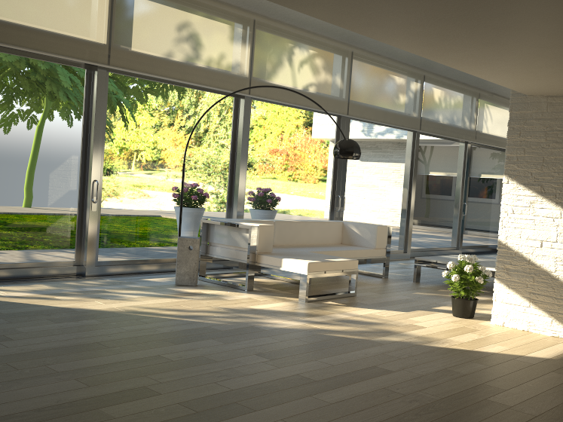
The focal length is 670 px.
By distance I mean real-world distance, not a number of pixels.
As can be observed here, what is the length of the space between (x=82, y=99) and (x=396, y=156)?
5.26 m

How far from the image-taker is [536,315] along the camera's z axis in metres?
5.39

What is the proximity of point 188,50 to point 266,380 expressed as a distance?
15.1 feet

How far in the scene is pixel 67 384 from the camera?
3.35 metres

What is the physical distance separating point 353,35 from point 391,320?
4447 mm

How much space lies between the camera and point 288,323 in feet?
16.9

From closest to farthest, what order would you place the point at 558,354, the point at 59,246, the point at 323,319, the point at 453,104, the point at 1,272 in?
the point at 558,354, the point at 323,319, the point at 1,272, the point at 59,246, the point at 453,104

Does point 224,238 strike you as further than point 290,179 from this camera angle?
No

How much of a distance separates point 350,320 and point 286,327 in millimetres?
674

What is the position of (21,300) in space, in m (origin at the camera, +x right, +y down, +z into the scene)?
(-2.05, 0.71, 5.39)

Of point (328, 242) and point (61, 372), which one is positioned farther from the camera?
point (328, 242)

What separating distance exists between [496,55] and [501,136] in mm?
9179

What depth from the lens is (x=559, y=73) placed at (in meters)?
4.45

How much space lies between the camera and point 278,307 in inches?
228

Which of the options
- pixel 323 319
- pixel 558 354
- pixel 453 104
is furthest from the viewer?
pixel 453 104

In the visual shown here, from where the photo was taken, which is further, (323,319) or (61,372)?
(323,319)

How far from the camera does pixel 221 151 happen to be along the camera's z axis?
312 inches

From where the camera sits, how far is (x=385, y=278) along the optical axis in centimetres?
821

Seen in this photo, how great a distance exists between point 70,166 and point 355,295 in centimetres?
309

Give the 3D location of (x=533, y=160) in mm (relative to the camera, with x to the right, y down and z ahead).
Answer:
(2084, -414, 5427)

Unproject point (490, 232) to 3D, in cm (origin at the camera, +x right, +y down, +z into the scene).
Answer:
(420, 43, 1326)

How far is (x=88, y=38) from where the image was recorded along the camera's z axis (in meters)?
6.42

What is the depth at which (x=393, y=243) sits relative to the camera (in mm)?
10481
